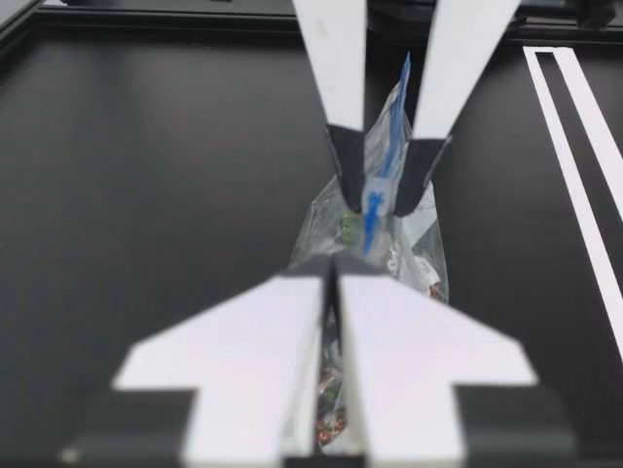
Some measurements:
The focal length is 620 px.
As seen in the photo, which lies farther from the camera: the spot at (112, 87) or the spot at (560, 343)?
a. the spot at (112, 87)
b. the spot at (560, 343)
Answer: a
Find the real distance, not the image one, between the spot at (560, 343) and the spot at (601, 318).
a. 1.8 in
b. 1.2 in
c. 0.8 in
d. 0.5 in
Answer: b
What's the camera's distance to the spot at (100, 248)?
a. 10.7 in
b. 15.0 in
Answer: b
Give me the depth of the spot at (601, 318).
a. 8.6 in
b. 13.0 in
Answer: b
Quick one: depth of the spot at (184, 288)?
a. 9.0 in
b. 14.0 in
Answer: b
